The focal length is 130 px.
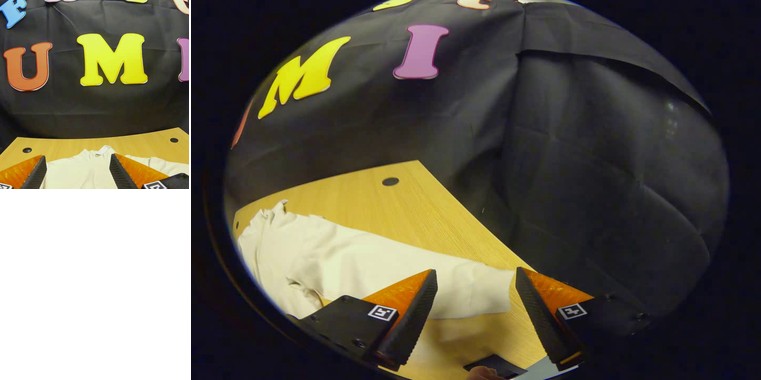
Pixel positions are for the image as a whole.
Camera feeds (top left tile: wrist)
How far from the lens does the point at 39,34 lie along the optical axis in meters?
0.616

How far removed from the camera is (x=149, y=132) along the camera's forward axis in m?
0.729

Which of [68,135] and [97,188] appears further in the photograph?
[68,135]

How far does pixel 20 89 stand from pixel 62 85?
25.0 cm

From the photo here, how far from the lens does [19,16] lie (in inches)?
22.96

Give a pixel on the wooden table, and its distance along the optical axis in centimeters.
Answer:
(147,144), 62.2 centimeters

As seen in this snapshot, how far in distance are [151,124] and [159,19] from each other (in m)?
0.717

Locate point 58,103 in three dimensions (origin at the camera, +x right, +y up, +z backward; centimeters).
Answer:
(-18.9, -5.1, -66.8)

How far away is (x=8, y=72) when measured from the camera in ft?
2.103

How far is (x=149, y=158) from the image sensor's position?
478mm

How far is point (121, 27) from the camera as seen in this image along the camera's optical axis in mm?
597

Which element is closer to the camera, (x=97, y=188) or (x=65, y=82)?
(x=97, y=188)

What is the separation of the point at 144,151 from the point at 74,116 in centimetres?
41.9

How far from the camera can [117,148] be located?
0.579m

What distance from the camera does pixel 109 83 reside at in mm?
649

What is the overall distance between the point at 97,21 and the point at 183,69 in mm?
571

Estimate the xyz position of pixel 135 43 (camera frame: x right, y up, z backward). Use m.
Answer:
(0.217, 0.301, -0.610)
